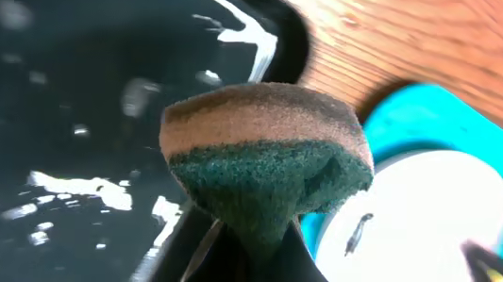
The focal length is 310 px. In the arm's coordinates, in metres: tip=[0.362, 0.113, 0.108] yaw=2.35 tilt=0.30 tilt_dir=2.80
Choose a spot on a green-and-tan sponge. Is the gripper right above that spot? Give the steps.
Green-and-tan sponge: at (265, 159)
Where the gripper would land: (209, 111)
Error right in the picture ≈ -0.001 m
Error up in the picture ≈ 0.029 m (as if seen from straight overhead; perspective puts the point's pixel below the landing spot)
Picture right, in the arm's axes = (cos(yaw), sin(yaw)) = (cos(2.35), sin(2.35)) = (-0.703, 0.711)
Picture up, in the arm's axes = (-sin(yaw), cos(yaw)) = (-0.711, -0.703)
Move = error right × picture right + error up × picture up = -0.001 × (-0.703, 0.711) + 0.029 × (-0.711, -0.703) = (-0.020, -0.021) m
Target = tip + move = (0.362, 0.113) + (-0.020, -0.021) = (0.342, 0.092) m
Distance to move = √((-0.020)² + (-0.021)²) = 0.029 m
Lined up (within 0.02 m)? 0.029 ≥ 0.02, so no
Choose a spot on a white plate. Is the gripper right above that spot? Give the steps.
White plate: at (426, 207)
Where the gripper would land: (209, 111)
Error right in the picture ≈ 0.187 m
Error up in the picture ≈ -0.102 m
Picture right, in the arm's axes = (cos(yaw), sin(yaw)) = (cos(2.35), sin(2.35)) = (-0.703, 0.711)
Picture up, in the arm's axes = (-sin(yaw), cos(yaw)) = (-0.711, -0.703)
Move = error right × picture right + error up × picture up = 0.187 × (-0.703, 0.711) + (-0.102) × (-0.711, -0.703) = (-0.059, 0.205) m
Target = tip + move = (0.362, 0.113) + (-0.059, 0.205) = (0.303, 0.318) m
Distance to move = √((-0.059)² + 0.205²) = 0.213 m
Lined up (within 0.02 m)? 0.213 ≥ 0.02, so no
